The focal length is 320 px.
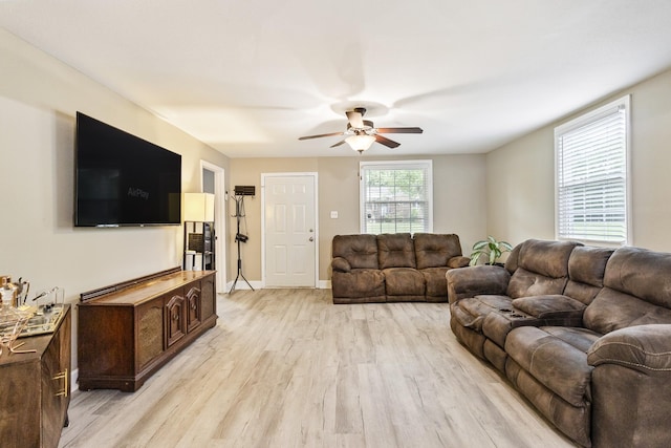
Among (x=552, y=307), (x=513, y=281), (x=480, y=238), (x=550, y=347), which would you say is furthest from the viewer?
(x=480, y=238)

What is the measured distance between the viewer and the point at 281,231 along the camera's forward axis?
227 inches

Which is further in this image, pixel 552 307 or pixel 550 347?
pixel 552 307

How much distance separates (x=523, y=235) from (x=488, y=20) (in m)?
3.49

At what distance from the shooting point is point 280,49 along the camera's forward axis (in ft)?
6.92

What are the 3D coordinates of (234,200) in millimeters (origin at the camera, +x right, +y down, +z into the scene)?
(-1832, -418, 5727)

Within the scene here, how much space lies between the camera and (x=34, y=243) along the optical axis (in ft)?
6.66

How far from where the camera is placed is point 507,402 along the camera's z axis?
2.12 m

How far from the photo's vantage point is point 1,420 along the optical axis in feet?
4.12

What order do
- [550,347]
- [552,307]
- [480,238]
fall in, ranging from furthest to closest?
[480,238], [552,307], [550,347]

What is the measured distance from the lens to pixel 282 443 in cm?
176

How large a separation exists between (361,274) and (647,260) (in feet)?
10.6

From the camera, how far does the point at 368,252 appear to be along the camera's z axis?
17.3 ft

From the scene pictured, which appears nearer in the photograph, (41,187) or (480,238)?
(41,187)

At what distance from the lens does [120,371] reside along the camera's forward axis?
2.31 m

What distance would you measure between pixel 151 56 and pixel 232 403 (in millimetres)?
2450

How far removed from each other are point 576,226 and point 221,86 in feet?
12.7

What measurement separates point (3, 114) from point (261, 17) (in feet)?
5.34

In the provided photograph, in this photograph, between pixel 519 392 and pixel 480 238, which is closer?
pixel 519 392

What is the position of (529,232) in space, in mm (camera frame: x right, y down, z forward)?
(2674, 115, 4348)

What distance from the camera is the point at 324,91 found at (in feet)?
9.17

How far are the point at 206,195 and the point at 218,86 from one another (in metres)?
1.54

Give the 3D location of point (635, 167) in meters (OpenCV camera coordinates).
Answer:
(2.58, -0.49, 2.71)
